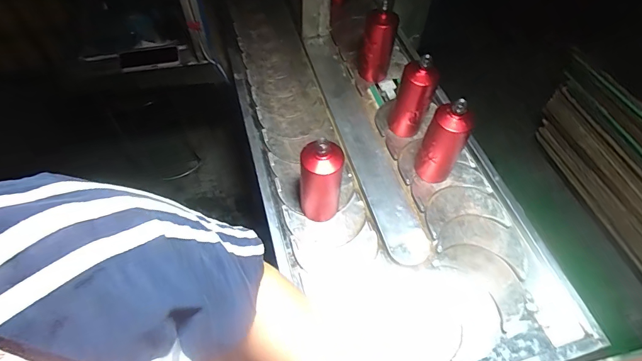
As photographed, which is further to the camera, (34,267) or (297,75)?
(297,75)

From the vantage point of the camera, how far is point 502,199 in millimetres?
895

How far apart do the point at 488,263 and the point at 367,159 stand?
1.143ft

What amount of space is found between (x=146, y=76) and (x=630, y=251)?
182.1cm

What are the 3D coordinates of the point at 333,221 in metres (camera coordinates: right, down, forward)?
(0.028, 0.089, 0.855)

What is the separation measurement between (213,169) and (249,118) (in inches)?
32.59

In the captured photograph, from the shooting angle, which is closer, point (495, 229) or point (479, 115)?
point (495, 229)

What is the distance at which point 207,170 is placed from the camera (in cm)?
178.3

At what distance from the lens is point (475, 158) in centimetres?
95.9

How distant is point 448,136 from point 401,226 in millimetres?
214

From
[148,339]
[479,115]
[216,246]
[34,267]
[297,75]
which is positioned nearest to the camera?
[34,267]

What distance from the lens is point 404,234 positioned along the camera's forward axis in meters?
0.828

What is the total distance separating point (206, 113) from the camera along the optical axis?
1819 millimetres

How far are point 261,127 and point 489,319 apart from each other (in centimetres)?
67.8

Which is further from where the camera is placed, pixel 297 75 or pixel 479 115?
pixel 479 115

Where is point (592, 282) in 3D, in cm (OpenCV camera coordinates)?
(108.0, 40.7, 154.6)

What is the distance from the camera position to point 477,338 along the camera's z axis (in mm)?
719

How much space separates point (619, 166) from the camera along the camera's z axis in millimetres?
1521

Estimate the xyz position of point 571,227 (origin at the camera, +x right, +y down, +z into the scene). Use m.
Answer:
(1.078, 0.205, 1.676)

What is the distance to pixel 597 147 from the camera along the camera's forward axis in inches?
61.97

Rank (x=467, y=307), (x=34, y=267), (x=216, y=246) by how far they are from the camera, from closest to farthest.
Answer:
1. (x=34, y=267)
2. (x=216, y=246)
3. (x=467, y=307)

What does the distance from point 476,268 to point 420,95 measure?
0.396 meters

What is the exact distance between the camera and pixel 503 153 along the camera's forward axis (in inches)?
78.98
